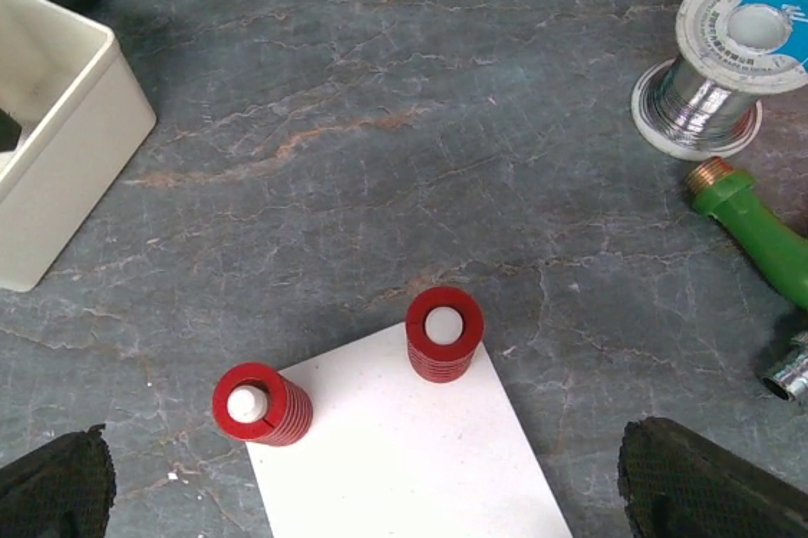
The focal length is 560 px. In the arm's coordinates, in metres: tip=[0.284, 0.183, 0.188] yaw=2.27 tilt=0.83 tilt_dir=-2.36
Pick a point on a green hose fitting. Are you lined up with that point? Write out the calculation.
Green hose fitting: pixel (751, 231)
Going straight down, the gripper lands at: (388, 465)
Error right in the image ≈ 0.170 m
Error up in the image ≈ 0.101 m
Image right, in the arm's axes = (cos(yaw), sin(yaw)) = (cos(2.27), sin(2.27)) = (-0.644, 0.765)
Image up, in the arm's axes = (-sin(yaw), cos(yaw)) = (-0.765, -0.644)
Move = error right × image right + error up × image up = 0.170 × (-0.644, 0.765) + 0.101 × (-0.765, -0.644) = (-0.187, 0.065) m
New position = tip + move = (0.284, 0.183) + (-0.187, 0.065) = (0.097, 0.248) m
Distance to move = √((-0.187)² + 0.065²) = 0.198 m
Lined up (within 0.02 m)? 0.198 ≥ 0.02, so no
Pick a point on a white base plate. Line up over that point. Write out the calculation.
White base plate: pixel (392, 497)
Going straight down, the gripper lands at: (388, 465)
Error right in the image ≈ 0.001 m
Error up in the image ≈ -0.013 m
Image right, in the arm's axes = (cos(yaw), sin(yaw)) = (cos(2.27), sin(2.27)) = (-0.644, 0.765)
Image up, in the arm's axes = (-sin(yaw), cos(yaw)) = (-0.765, -0.644)
Move = error right × image right + error up × image up = 0.001 × (-0.644, 0.765) + (-0.013) × (-0.765, -0.644) = (0.009, 0.009) m
New position = tip + move = (0.284, 0.183) + (0.009, 0.009) = (0.293, 0.192) m
Distance to move = √(0.009² + 0.009²) = 0.013 m
Already lined up (within 0.02 m)? 0.013 < 0.02, so yes
